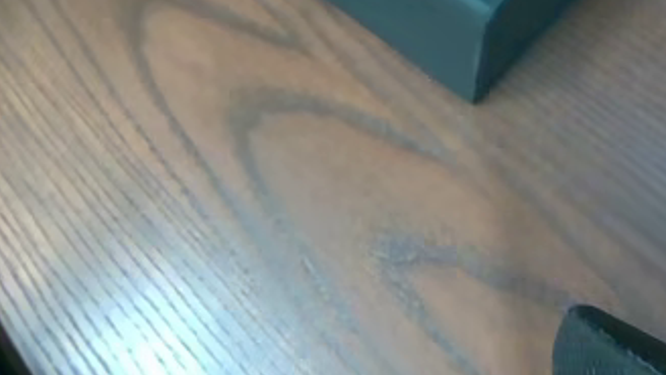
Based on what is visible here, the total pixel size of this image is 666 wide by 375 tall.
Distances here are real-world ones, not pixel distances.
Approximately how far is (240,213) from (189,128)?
52mm

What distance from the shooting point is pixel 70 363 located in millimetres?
298

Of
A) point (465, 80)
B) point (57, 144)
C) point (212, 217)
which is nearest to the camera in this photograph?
point (465, 80)

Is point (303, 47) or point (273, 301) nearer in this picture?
point (273, 301)

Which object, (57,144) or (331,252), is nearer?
(331,252)

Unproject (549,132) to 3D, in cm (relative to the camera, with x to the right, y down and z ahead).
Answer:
(9.0, -2.4, 29.7)

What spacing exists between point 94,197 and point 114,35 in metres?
0.091

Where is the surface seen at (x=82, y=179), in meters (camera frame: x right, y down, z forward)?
(-0.128, -0.004, 0.321)

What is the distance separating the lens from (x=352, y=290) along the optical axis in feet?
0.954

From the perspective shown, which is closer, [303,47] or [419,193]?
[419,193]

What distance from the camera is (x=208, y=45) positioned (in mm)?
331

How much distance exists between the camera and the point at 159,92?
0.328 metres

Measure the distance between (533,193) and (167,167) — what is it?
0.165 metres

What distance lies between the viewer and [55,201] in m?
0.320

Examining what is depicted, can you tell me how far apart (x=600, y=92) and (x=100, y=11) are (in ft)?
0.828

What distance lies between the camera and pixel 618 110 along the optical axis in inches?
11.66

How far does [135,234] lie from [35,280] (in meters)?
0.056

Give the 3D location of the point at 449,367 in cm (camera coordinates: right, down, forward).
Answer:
(4.4, 7.0, 27.9)

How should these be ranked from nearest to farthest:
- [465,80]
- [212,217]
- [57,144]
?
[465,80]
[212,217]
[57,144]

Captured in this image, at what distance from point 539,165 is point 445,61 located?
0.060 metres

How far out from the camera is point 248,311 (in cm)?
29.4

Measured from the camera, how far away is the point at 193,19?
33.6cm

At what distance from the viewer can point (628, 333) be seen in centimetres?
9.1
